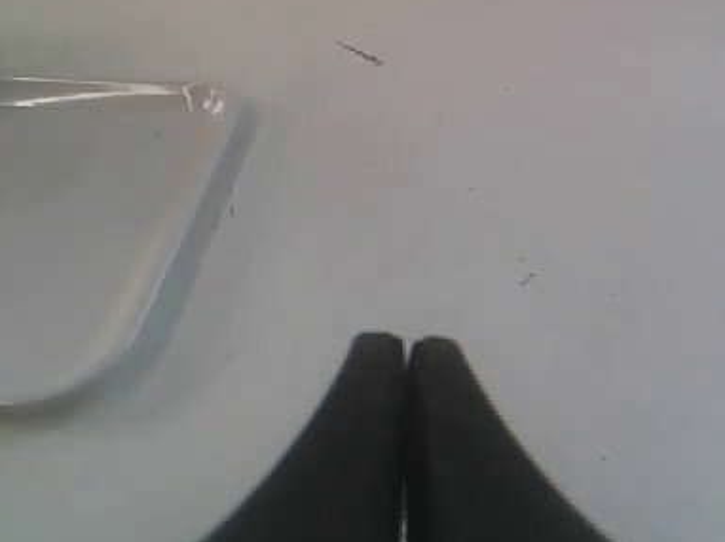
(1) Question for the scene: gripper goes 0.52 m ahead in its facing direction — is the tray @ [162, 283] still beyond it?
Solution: No
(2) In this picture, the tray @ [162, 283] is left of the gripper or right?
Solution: That's left.
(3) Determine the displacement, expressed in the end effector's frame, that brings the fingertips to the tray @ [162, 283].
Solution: The gripper should go 0.091 m to the left, 0.104 m down and 0.218 m forward.
